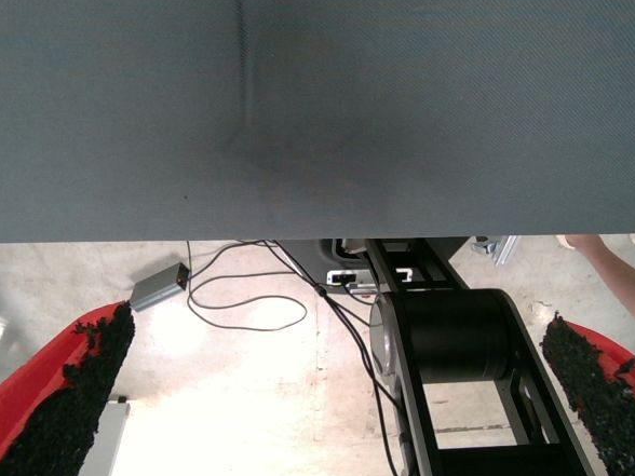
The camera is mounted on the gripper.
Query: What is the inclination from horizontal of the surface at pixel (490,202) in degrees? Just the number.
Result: 0
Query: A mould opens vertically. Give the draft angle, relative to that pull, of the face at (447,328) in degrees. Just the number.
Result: 25
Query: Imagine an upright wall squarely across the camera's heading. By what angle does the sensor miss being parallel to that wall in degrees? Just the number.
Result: 50
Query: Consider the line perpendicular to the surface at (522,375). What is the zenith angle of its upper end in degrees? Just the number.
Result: 88
